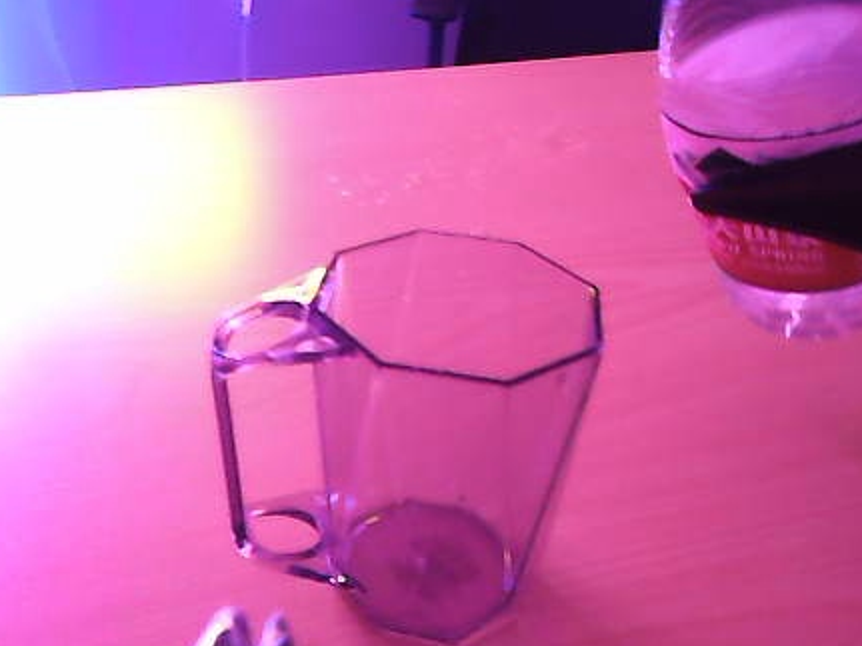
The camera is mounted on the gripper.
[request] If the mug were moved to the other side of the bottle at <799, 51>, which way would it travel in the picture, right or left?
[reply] right
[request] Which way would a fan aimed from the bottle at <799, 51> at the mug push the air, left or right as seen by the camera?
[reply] left
